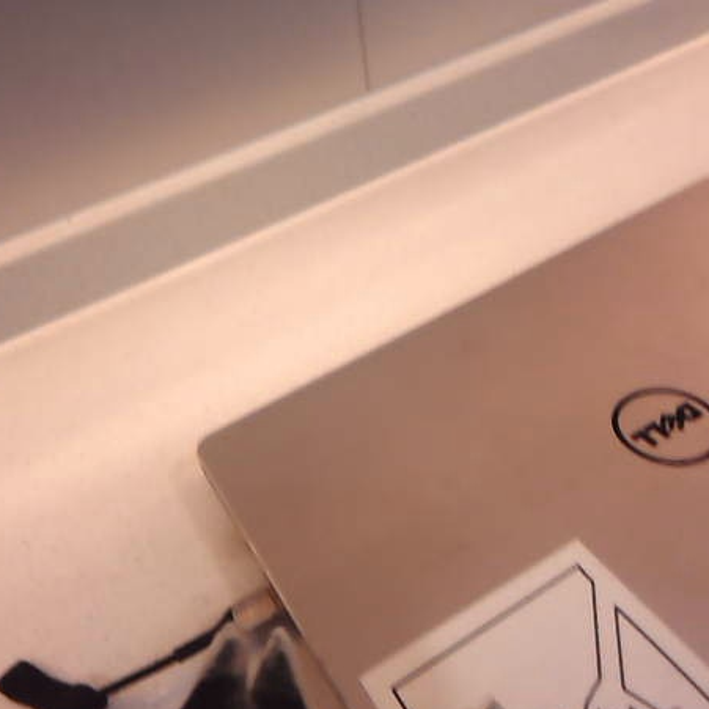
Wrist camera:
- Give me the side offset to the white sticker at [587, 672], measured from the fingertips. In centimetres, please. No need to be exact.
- right by 9 centimetres
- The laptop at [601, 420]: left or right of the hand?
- right
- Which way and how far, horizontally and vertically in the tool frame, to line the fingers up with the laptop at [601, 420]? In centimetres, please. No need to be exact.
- right by 12 centimetres, then down by 7 centimetres
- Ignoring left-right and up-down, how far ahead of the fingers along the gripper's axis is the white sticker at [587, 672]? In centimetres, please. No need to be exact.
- 9 centimetres
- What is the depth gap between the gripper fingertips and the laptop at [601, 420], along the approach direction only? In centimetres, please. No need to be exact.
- 18 centimetres
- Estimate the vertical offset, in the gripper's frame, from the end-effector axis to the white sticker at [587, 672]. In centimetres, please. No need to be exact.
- down by 11 centimetres
